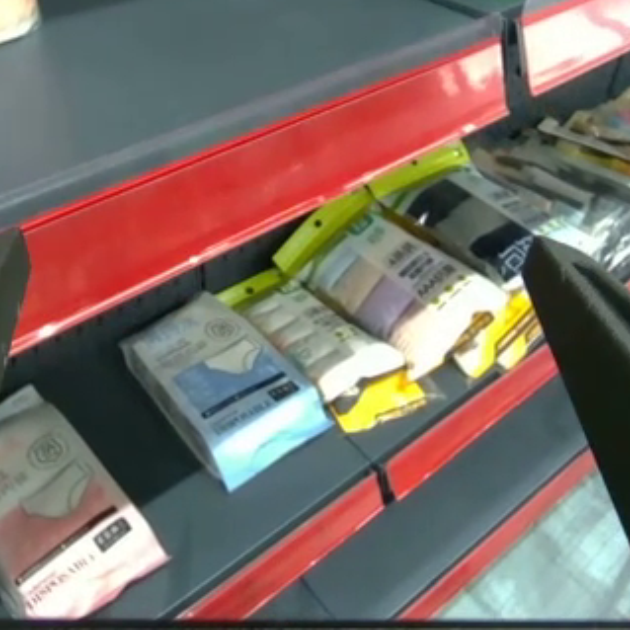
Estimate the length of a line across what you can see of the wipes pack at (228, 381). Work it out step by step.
Real size ~ 12.7 cm
Edges: (174, 424), (273, 348)
Apparent size = sqrt((273 - 174)**2 + (424 - 348)**2) = 125 px
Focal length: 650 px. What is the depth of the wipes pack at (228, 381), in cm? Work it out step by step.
Distance = focal length * real size / apparent size = 650 * 12.7 / 125 = 66.0 cm
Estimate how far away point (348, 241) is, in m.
0.764
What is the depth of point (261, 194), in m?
0.275
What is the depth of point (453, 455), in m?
0.684
